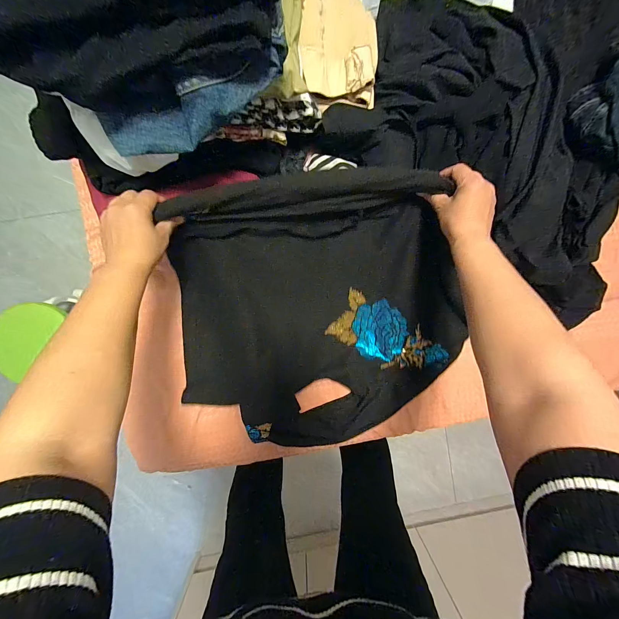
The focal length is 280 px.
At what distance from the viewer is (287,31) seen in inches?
14.28

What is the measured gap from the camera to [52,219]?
109.3 cm

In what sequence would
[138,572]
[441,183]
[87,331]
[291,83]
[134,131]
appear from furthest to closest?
1. [138,572]
2. [441,183]
3. [291,83]
4. [134,131]
5. [87,331]

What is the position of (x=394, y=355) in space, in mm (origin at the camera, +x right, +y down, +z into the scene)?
(164, 89, 535)

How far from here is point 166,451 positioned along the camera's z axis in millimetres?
522

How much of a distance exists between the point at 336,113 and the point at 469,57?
22.7 centimetres

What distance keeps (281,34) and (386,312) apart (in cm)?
41.2

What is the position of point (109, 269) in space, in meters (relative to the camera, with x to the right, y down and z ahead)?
(-0.231, -0.047, 0.319)

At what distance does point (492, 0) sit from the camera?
0.53 m

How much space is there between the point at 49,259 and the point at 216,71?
4.139ft

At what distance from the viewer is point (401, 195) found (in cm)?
42.8

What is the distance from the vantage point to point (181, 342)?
0.53 m

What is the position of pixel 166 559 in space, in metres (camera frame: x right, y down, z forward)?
(-0.563, 0.988, 1.091)

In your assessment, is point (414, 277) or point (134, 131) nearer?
point (134, 131)

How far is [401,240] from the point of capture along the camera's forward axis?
0.47m

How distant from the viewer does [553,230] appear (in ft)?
1.60

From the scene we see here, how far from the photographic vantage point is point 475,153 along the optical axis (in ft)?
1.57

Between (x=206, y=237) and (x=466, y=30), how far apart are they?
54.7 cm

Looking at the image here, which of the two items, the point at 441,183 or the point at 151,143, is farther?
the point at 441,183

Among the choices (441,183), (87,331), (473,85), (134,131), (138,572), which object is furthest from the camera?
(138,572)

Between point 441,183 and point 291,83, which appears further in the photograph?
point 441,183

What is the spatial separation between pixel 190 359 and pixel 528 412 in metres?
0.51

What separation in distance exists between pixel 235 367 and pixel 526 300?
0.46 metres
